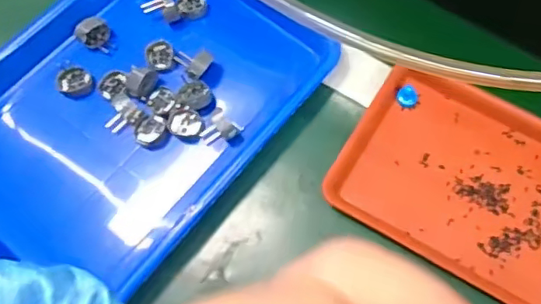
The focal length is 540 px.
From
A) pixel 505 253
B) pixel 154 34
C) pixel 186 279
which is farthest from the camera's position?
pixel 154 34

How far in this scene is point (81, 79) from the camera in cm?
53.9

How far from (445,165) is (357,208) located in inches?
3.45

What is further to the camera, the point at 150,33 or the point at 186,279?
the point at 150,33

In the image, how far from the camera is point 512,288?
16.41 inches

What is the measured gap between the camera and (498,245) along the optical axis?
42.9cm

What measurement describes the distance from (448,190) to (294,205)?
0.437 feet

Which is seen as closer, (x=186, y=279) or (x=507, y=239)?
(x=507, y=239)

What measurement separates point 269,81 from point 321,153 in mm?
130

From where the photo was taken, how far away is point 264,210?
0.478 m

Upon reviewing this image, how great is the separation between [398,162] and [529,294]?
0.151 metres

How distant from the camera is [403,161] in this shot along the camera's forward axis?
0.467 metres

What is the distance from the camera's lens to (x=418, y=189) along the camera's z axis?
457 millimetres

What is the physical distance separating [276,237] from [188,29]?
0.755 ft

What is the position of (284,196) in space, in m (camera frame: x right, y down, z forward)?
(0.014, 0.038, 0.481)

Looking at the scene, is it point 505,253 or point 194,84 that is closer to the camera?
point 505,253

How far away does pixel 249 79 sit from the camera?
58.2 centimetres

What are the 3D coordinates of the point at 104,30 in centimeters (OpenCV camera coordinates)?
(-15.6, -11.9, 55.1)

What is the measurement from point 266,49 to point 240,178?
154 mm

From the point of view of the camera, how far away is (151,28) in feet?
1.805

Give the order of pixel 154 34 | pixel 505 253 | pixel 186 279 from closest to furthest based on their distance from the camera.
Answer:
pixel 505 253 < pixel 186 279 < pixel 154 34

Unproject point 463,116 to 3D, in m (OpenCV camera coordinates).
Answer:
(0.179, -0.032, 0.476)

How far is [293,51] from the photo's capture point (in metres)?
0.576
